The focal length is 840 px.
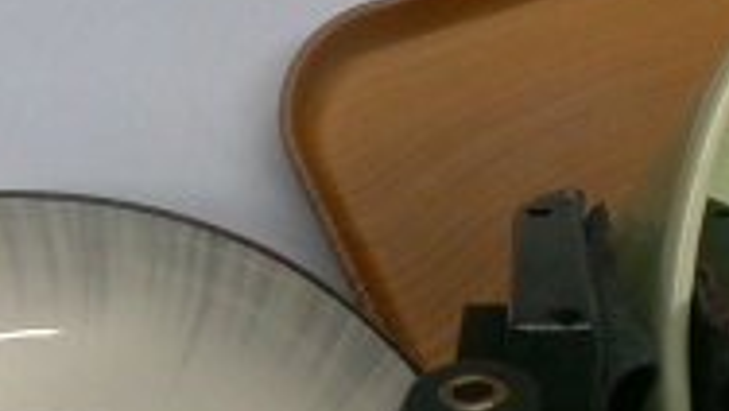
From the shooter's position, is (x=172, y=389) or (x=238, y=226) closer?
(x=172, y=389)

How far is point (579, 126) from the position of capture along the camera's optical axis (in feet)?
0.71

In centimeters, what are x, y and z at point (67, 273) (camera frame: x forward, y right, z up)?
(17.8, -5.6, -1.3)

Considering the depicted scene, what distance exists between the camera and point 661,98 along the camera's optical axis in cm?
22.2

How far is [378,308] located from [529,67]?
0.08 meters

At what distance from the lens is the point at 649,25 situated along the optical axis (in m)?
0.23

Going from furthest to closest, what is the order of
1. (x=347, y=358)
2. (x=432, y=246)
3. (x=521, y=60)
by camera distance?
(x=521, y=60), (x=432, y=246), (x=347, y=358)

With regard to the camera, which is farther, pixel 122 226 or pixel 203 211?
pixel 203 211

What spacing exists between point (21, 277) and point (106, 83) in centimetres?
5.7

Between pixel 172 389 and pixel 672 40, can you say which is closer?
pixel 172 389

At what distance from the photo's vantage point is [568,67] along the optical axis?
22.4cm

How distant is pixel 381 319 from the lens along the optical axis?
191 millimetres

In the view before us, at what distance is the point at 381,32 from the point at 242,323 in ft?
0.28

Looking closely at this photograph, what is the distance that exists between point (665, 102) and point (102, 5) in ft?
0.48

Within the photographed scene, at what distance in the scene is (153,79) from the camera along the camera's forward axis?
0.22 m

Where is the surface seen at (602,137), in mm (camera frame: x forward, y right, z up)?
(216, 63, 18)

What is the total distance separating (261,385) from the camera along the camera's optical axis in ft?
0.58

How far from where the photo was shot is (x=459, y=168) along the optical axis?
0.21 m

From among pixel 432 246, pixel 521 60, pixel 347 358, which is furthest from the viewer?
pixel 521 60

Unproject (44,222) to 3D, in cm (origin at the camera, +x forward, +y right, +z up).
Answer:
(17.4, -5.9, -0.3)

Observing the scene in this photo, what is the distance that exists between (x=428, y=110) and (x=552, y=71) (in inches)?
1.45

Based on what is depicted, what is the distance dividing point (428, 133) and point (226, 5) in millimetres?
61

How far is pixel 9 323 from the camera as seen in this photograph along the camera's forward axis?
180 millimetres
